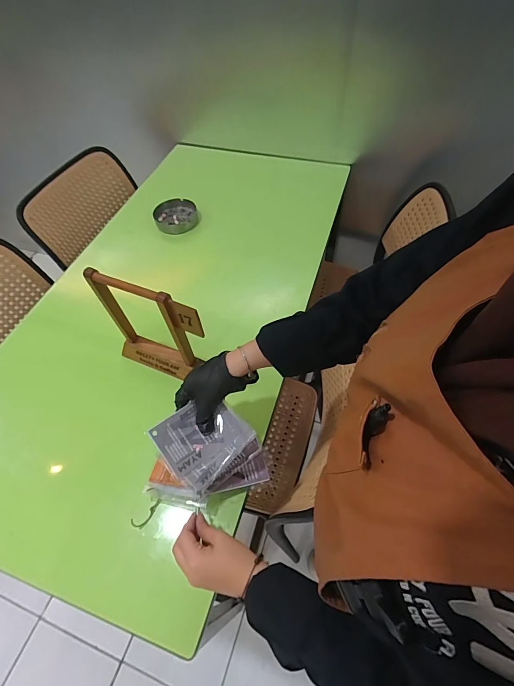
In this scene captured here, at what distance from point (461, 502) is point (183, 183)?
989 mm

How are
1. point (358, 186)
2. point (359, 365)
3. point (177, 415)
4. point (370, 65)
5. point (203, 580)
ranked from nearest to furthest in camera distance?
point (359, 365)
point (203, 580)
point (177, 415)
point (370, 65)
point (358, 186)

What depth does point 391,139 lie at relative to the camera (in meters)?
1.043

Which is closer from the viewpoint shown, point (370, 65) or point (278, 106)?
point (370, 65)

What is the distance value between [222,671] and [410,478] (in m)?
1.142

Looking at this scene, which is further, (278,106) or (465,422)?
(278,106)

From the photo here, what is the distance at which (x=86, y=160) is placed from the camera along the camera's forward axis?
102.7 cm

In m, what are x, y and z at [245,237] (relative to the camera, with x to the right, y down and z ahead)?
(-0.040, -0.355, 1.147)

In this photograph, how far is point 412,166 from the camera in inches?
42.28

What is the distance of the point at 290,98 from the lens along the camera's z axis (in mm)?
1297

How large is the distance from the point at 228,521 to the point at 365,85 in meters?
1.093

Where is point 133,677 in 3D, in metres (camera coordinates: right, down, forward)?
(-0.350, 0.945, 0.963)

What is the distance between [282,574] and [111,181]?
1.185 meters

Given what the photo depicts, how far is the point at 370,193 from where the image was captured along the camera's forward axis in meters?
1.099

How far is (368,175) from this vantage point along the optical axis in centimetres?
107.3

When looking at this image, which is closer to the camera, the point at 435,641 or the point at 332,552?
the point at 435,641

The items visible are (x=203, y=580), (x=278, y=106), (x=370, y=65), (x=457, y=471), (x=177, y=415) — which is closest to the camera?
(x=457, y=471)

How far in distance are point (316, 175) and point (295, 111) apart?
0.492 metres

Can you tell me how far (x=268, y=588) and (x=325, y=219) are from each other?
112.1 centimetres

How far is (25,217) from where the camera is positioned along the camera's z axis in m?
0.931

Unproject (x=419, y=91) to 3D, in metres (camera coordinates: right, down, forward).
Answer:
(0.450, -0.694, 0.941)

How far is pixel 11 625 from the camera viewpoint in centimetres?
99.9

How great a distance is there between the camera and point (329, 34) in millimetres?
1023
